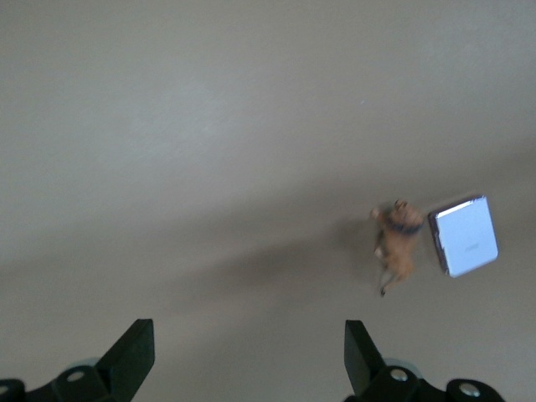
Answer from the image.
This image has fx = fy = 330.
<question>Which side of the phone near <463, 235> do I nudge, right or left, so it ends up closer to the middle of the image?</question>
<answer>right</answer>
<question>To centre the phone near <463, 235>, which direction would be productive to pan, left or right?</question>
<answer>right</answer>
